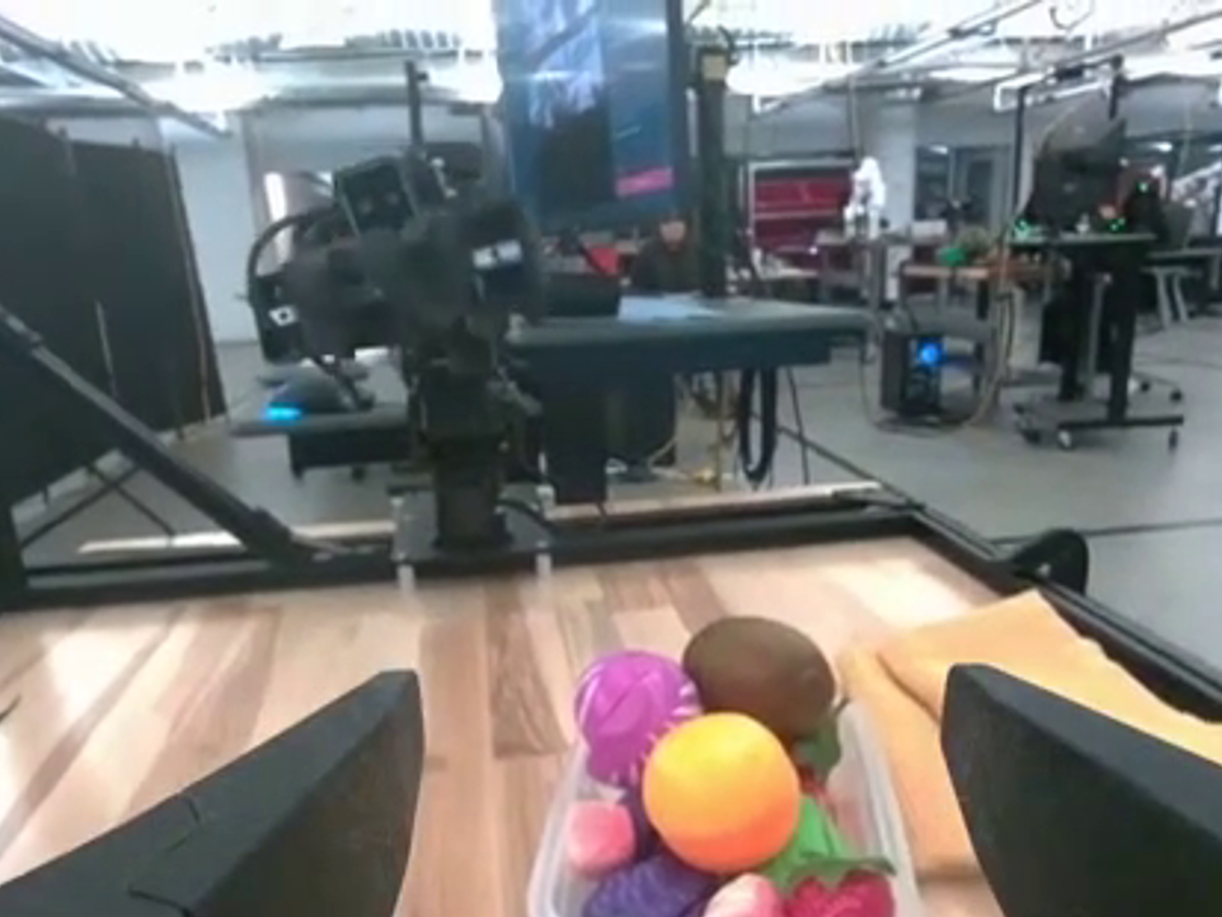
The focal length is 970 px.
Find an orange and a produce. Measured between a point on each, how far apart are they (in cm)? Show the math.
Orange: at (720, 770), depth ≈ 31.9 cm
Produce: at (758, 670), depth ≈ 37.2 cm
Gap across the image ≈ 3.4 cm
Depth gap = 37.2 - 31.9 = 5.3 cm
Distance = √(gap across the image² + depth gap²) = √(3.4² + 5.3²) = 6.3 cm
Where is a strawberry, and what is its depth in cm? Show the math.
Position in the image: (838, 906)
Edges: (788, 902), (895, 902)
Apparent size = 895 - 788 = 107 px
Physical size ≈ 3.1 cm
Depth = focal length · physical size / apparent size = 970 · 3.1 / 107 = 28.1 cm
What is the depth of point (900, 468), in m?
4.27
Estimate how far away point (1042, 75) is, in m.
5.04
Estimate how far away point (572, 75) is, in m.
1.17
